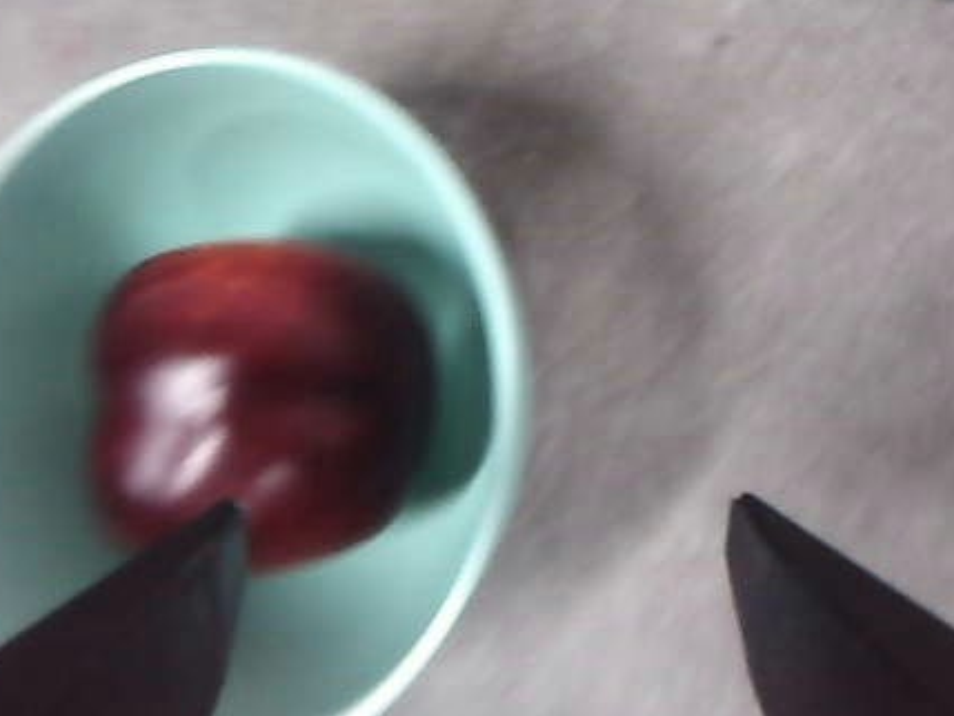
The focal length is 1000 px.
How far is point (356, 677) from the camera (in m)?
0.169
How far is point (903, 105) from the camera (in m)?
0.189
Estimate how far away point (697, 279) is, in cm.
19.8
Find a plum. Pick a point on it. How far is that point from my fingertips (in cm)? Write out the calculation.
Where the fingertips would meet: pixel (490, 531), depth ≈ 12.3 cm
Plum: pixel (261, 396), depth ≈ 16.8 cm
Ahead = object depth - fingertip depth = 16.8 - 12.3 = 4.5 cm
Right of the fingertips ≈ -3.8 cm
Down from the fingertips ≈ -1.2 cm
Straight-line distance = √(ahead² + right² + down²) = √(4.5² + (-3.8)² + (-1.2)²) = 6.0 cm
